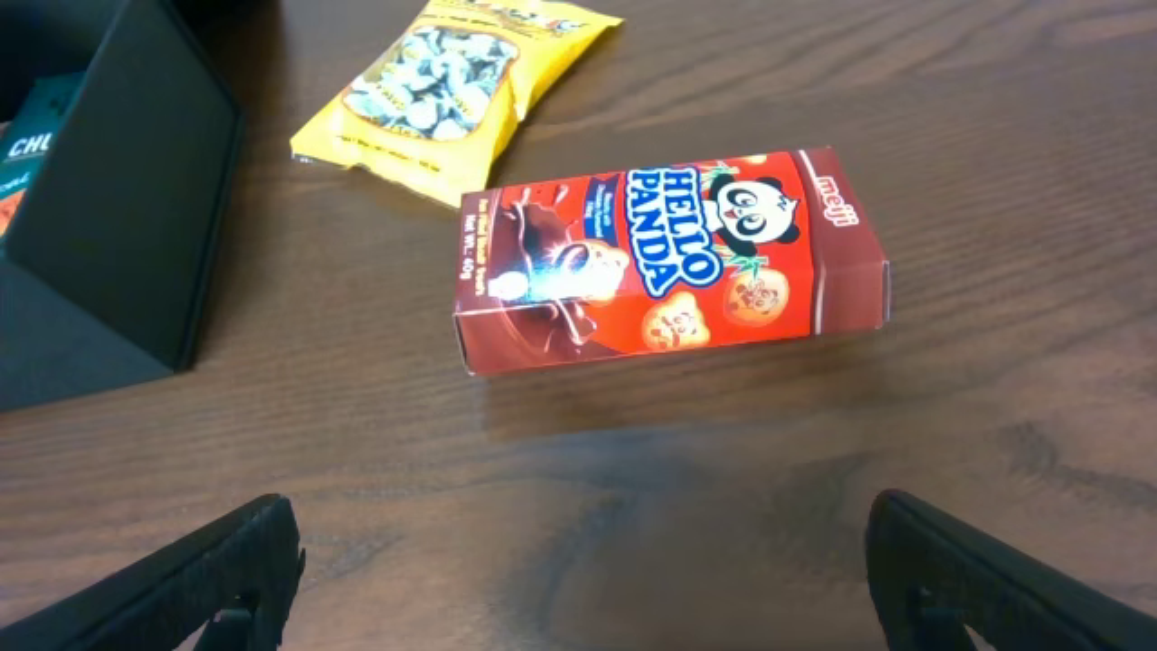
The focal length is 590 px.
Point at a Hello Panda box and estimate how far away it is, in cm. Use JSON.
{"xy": [705, 254], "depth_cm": 19.1}
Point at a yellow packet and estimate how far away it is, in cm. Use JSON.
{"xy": [420, 123], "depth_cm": 27.9}
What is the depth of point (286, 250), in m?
0.28
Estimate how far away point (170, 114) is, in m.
0.27
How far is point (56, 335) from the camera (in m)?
0.21
